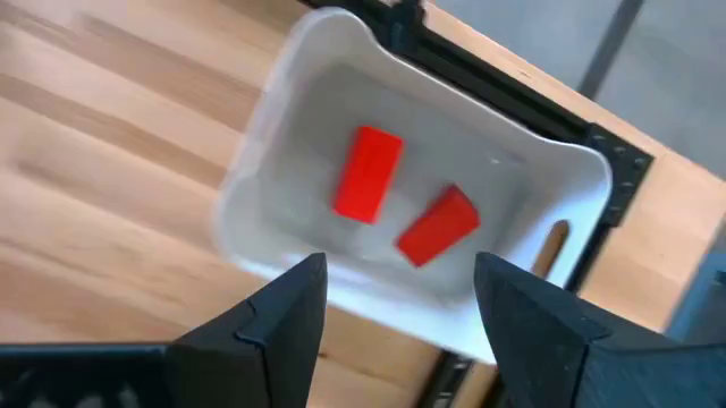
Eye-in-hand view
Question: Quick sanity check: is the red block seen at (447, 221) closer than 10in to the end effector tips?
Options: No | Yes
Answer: Yes

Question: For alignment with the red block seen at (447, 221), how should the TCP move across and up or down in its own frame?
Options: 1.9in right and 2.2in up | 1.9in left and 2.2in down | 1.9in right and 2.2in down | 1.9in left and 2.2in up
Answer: 1.9in right and 2.2in down

